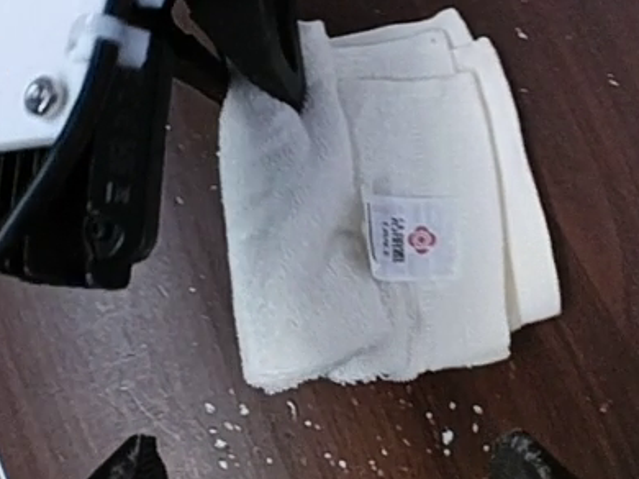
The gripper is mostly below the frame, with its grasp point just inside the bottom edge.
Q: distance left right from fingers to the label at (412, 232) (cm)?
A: 3.1 cm right.
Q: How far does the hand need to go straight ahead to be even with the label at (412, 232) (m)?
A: 0.107 m along the approach axis.
